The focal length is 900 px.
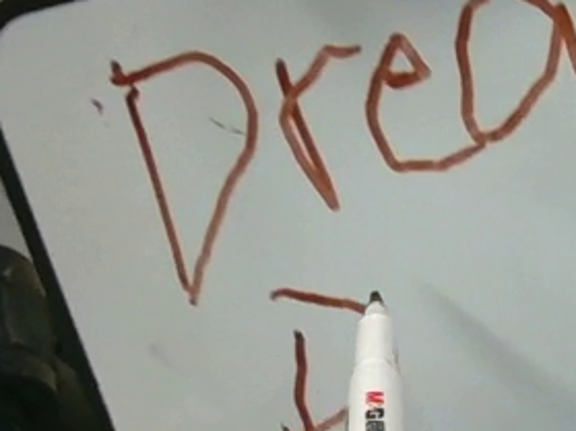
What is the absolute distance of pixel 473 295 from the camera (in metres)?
0.229

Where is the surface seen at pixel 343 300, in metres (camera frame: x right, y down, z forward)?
(0.016, 0.024, 0.245)

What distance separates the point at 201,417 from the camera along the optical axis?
277mm

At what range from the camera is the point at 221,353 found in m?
0.267

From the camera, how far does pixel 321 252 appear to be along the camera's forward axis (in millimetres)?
244

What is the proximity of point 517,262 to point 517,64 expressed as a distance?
0.160 ft

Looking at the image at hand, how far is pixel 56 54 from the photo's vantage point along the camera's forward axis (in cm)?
25.2

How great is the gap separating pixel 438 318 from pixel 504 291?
20 millimetres

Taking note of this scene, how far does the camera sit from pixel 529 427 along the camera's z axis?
0.232 m

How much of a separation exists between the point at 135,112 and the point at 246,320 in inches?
2.55

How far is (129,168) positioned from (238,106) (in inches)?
1.52

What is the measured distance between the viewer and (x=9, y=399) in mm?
359

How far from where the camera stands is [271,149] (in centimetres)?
24.1

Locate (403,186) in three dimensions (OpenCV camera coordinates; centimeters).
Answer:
(3.0, -0.7, 22.9)

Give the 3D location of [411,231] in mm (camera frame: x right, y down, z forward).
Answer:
(33, 5, 232)

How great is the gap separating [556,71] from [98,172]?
0.129m

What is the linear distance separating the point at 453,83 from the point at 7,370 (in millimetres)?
221

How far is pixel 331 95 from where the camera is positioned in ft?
0.755
